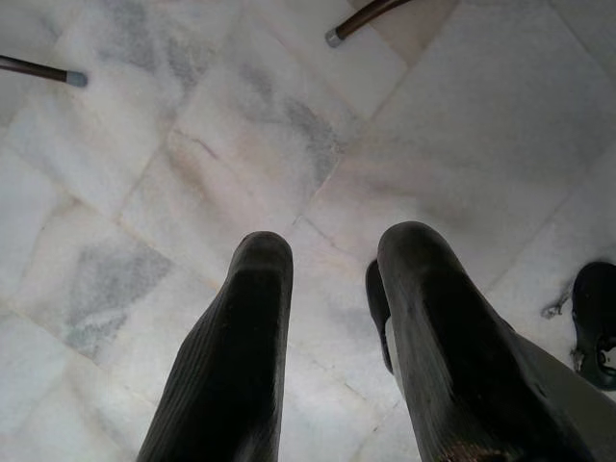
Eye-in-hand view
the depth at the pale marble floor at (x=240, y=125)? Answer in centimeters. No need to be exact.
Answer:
About 67cm.
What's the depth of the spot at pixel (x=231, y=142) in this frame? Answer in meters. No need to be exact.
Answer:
About 0.68m.
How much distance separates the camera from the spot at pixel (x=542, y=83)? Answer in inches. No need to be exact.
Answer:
About 24in.
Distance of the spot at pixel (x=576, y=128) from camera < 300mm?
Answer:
No.
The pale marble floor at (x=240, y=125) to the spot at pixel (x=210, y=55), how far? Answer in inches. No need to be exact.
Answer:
About 5in.
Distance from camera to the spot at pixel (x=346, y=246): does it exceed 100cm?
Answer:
No.
